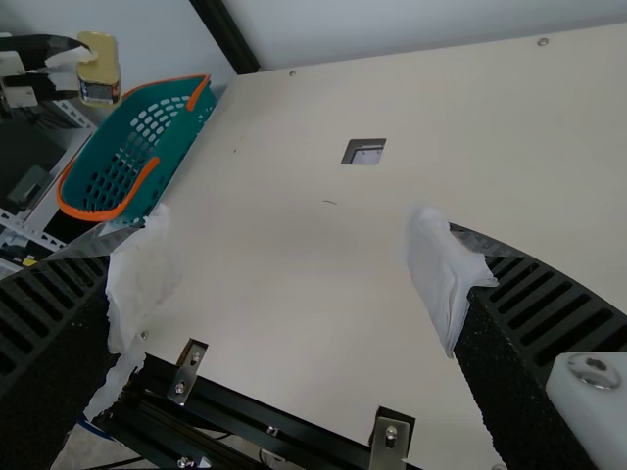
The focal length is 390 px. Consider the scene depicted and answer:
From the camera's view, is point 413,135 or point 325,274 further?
point 413,135

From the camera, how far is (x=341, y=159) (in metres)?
0.597

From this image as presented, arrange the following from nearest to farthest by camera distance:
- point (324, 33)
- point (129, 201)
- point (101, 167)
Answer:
point (129, 201), point (324, 33), point (101, 167)

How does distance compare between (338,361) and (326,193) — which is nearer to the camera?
(338,361)

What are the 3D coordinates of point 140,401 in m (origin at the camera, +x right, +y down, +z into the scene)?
(-0.242, 0.234, 0.531)

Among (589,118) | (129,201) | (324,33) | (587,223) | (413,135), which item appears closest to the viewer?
(587,223)

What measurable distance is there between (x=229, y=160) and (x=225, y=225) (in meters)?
0.150

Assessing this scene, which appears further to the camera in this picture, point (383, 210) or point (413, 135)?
point (413, 135)

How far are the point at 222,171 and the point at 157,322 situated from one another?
0.937 ft

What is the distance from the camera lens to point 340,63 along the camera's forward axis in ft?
2.384

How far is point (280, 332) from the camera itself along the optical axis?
19.16 inches

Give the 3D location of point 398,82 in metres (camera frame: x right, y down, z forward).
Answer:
(0.139, -0.250, 0.633)

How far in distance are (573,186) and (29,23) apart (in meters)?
1.314

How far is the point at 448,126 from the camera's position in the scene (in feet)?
1.788

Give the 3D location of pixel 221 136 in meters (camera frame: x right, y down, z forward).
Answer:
(-0.183, -0.193, 0.761)

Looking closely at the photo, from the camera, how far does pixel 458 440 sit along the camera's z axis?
1.162 ft

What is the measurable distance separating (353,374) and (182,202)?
0.454 metres

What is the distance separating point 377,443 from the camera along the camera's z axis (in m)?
0.379

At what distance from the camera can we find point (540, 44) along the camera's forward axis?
21.81 inches

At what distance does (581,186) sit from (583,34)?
0.262 m

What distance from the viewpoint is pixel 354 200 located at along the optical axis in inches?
21.48

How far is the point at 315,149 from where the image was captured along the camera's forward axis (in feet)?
2.071

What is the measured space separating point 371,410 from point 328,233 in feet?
0.766
